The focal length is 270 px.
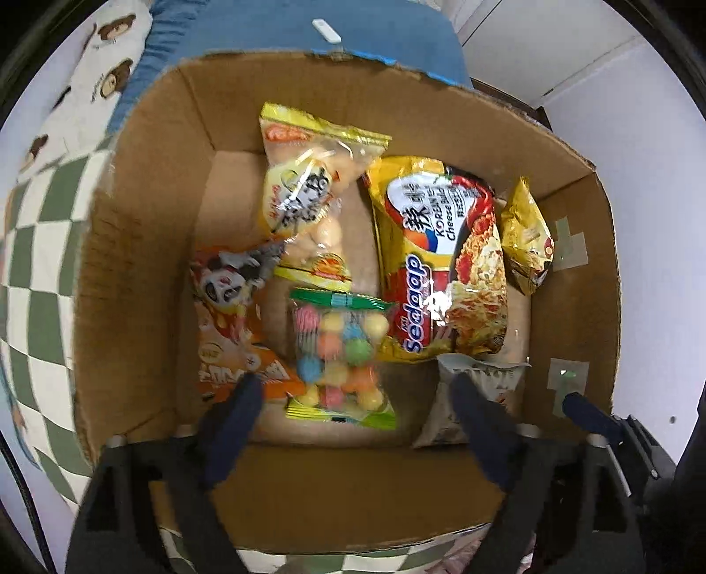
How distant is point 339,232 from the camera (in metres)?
0.194

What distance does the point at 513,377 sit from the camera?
0.177 m

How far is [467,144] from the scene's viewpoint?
166 millimetres

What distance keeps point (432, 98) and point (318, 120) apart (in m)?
0.078

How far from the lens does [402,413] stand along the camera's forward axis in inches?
8.00

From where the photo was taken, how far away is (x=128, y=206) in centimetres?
10.8

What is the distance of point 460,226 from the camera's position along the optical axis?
0.191m

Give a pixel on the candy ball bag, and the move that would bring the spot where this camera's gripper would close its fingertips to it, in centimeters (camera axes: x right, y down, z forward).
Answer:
(337, 354), offset (-0.8, 0.1, 4.8)

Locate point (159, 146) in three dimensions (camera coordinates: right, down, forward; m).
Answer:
(-0.118, -0.095, 0.118)

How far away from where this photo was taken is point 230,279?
0.524ft

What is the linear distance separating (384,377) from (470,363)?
0.218 ft

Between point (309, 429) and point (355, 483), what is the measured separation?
6.3 cm

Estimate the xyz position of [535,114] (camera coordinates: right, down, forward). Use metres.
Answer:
(1.435, -1.434, 1.352)

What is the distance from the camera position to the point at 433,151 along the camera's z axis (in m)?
0.183

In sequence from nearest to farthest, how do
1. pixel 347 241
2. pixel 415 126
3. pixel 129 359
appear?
1. pixel 129 359
2. pixel 415 126
3. pixel 347 241

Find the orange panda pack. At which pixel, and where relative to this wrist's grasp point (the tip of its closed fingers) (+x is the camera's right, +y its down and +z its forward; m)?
[225,309], offset (-0.079, -0.029, 0.029)

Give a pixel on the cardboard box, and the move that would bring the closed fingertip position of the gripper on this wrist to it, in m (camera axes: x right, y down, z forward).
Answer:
[131, 248], offset (-0.125, -0.064, -0.014)

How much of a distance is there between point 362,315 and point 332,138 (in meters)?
0.123

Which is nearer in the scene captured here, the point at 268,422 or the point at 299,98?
the point at 299,98

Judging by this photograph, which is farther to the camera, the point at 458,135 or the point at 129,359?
the point at 458,135
